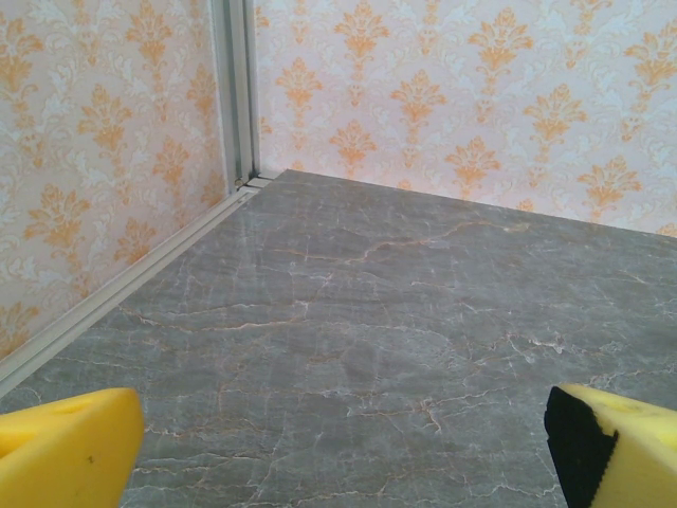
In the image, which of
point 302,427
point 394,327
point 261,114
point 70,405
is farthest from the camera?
point 261,114

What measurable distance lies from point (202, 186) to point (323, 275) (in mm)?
246

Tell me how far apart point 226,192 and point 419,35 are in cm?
29.7

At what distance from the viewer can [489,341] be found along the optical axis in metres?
0.279

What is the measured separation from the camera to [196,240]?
37.7cm

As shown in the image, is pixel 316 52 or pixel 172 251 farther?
pixel 316 52

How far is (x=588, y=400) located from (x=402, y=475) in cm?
14.4

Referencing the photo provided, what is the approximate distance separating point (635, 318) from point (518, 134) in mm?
225

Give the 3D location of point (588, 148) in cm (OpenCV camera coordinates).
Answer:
(26.6, -11.1, 42.9)

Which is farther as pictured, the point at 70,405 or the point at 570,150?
the point at 570,150

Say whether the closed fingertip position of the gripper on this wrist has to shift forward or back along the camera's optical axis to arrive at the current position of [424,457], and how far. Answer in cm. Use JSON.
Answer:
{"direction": "forward", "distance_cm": 11.4}

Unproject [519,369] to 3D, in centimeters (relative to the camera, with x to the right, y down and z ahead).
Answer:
(11.7, 7.2, 25.8)

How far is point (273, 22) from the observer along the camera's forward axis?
1.556ft

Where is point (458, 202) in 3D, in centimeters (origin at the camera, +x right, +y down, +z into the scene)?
(14.0, -5.9, 46.5)

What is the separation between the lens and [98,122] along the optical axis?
0.345m

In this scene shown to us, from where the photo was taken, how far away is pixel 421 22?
42.6cm

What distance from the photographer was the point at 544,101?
422 mm

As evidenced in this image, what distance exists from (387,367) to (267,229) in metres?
0.194

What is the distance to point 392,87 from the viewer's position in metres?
0.465

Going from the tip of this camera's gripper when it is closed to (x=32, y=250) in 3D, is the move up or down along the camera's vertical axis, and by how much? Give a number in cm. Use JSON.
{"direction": "up", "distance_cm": 3.8}

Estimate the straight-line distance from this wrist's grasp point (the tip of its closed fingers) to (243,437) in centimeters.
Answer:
14.1

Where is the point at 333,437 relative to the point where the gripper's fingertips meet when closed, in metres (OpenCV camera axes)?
(-0.001, 0.060, 0.121)

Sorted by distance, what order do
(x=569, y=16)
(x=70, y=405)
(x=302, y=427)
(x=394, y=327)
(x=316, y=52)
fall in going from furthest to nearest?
(x=316, y=52) → (x=569, y=16) → (x=394, y=327) → (x=302, y=427) → (x=70, y=405)

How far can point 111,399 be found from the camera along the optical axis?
0.287ft

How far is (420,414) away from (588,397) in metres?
0.159

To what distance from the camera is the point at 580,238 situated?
0.407 m
